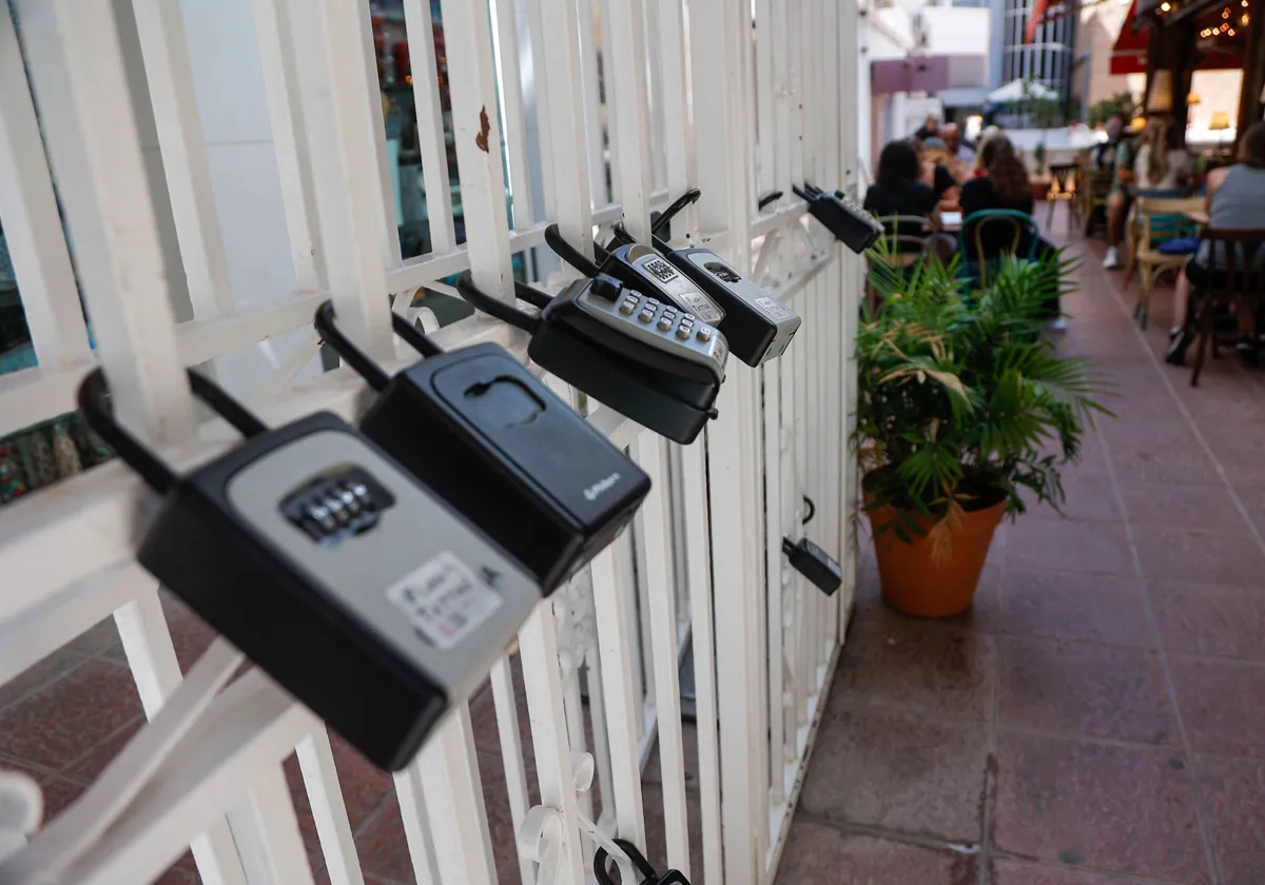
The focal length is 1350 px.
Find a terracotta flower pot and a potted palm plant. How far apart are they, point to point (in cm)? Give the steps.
Terracotta flower pot: at (931, 571), depth ~ 329.3 cm
Potted palm plant: at (961, 418), depth ~ 306.2 cm
Difference in the image plane ~ 37.0 cm
Depth difference = 329.3 - 306.2 = 23.1 cm
Straight-line distance = sqrt(difference in the image plane**2 + depth difference**2) = sqrt(37.0**2 + 23.1**2) = 43.6 cm
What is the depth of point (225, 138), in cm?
337.8
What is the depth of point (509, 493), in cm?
131.9
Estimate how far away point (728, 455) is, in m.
2.124
